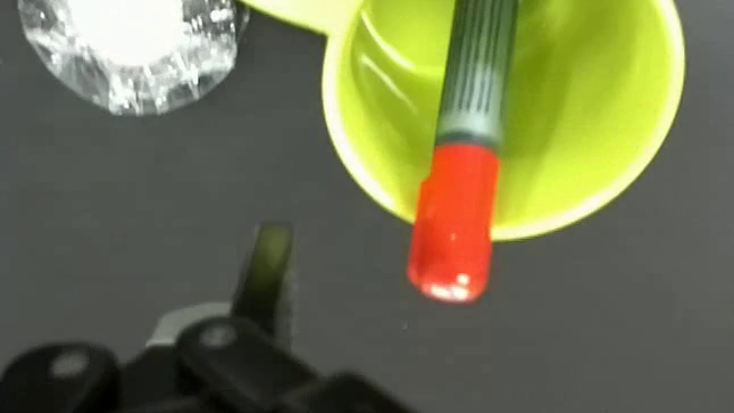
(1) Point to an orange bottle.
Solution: I don't see any orange bottle in this image.
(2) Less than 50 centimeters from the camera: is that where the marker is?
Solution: yes
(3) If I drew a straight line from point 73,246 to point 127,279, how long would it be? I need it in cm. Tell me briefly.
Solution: ~2.6 centimeters
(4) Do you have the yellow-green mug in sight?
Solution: yes
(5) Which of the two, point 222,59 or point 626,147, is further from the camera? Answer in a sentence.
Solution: Point 222,59 is the farther one.
